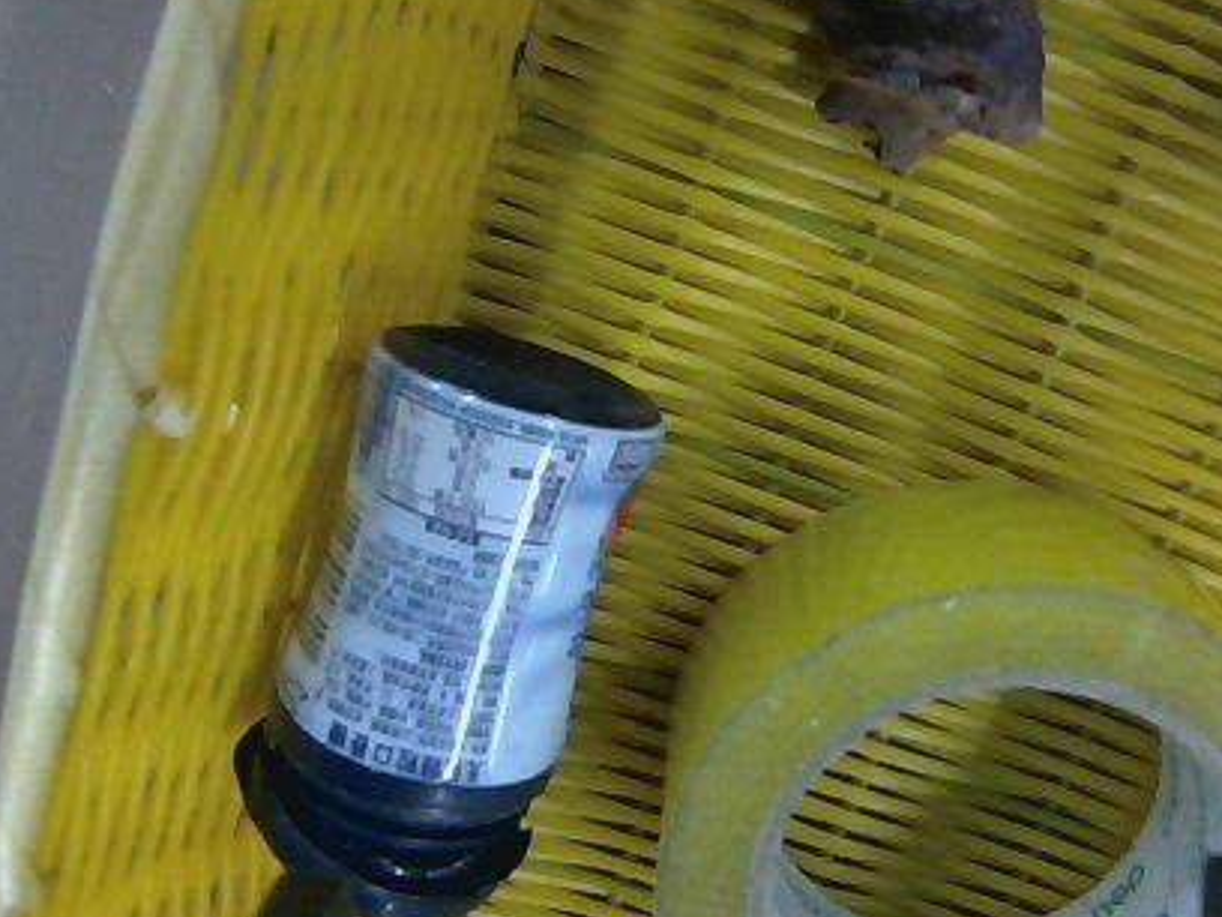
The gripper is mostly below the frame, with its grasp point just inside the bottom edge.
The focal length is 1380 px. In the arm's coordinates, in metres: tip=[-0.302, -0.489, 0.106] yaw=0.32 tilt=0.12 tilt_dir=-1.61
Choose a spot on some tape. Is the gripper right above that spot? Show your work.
Tape: pixel (915, 597)
Spot straight below the gripper: (759, 699)
Gap right in the image: about 0.023 m
Gap up in the image: about 0.016 m
Image right, in the arm's axes = (cos(yaw), sin(yaw)) = (cos(0.32), sin(0.32)) = (0.949, 0.315)
Image up, in the arm's axes = (-sin(yaw), cos(yaw)) = (-0.315, 0.949)
Move = gap right * image right + gap up * image up = 0.023 * (0.949, 0.315) + 0.016 * (-0.315, 0.949) = (0.017, 0.022) m
Target = tip + move = (-0.302, -0.489) + (0.017, 0.022) = (-0.285, -0.467) m
Length of the move = sqrt(0.017^2 + 0.022^2) = 0.028 m
Lined up (within 0.02 m)? 0.028 >= 0.02, so no
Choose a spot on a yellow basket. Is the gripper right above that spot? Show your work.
Yellow basket: pixel (1088, 313)
Spot straight below the gripper: (759, 699)
Gap right in the image: about 0.060 m
Gap up in the image: about 0.053 m
Image right, in the arm's axes = (cos(yaw), sin(yaw)) = (cos(0.32), sin(0.32)) = (0.949, 0.315)
Image up, in the arm's axes = (-sin(yaw), cos(yaw)) = (-0.315, 0.949)
Move = gap right * image right + gap up * image up = 0.060 * (0.949, 0.315) + 0.053 * (-0.315, 0.949) = (0.040, 0.069) m
Target = tip + move = (-0.302, -0.489) + (0.040, 0.069) = (-0.262, -0.420) m
Length of the move = sqrt(0.040^2 + 0.069^2) = 0.080 m
Lined up (within 0.02 m)? 0.080 >= 0.02, so no
